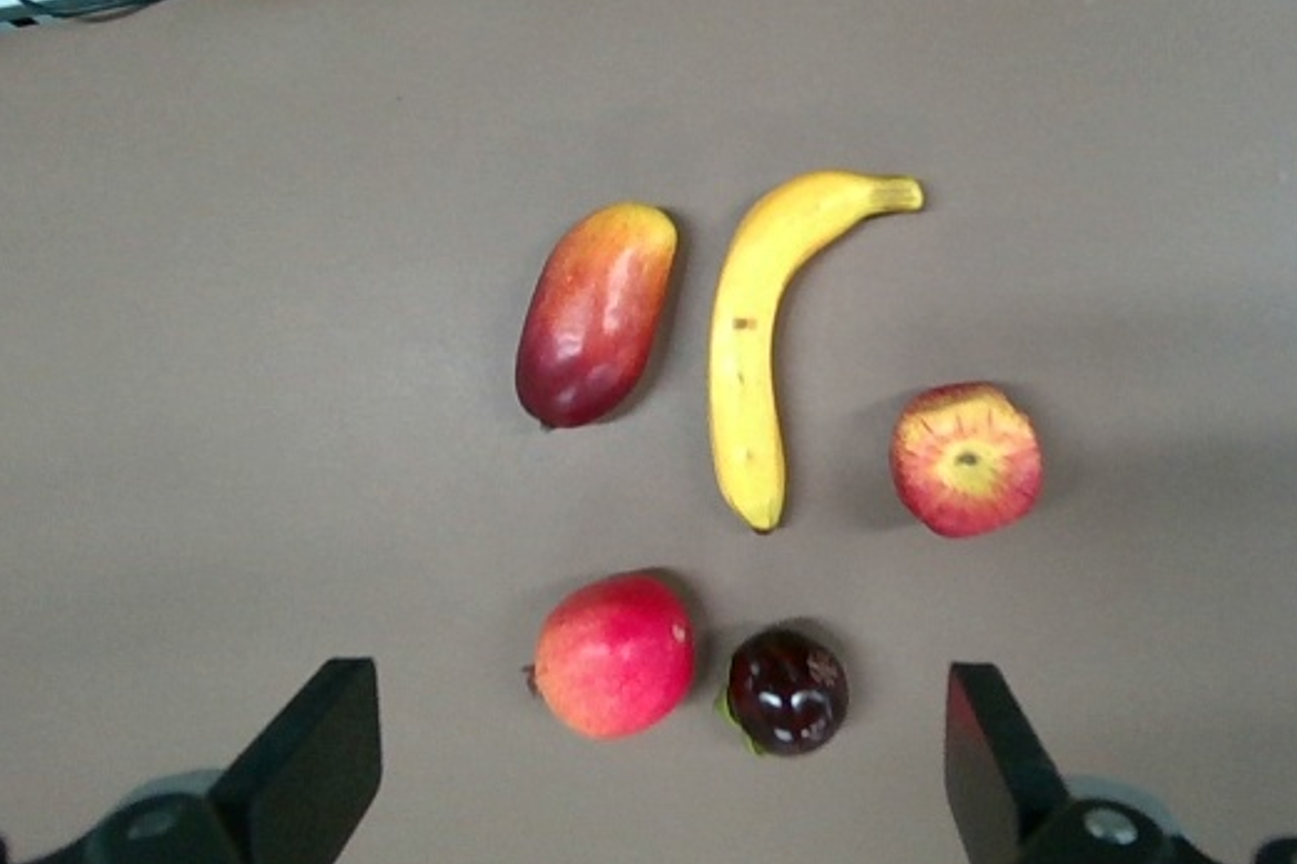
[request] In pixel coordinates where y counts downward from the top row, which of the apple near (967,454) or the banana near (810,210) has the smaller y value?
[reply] The banana
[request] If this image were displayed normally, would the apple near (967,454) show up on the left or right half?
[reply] Right
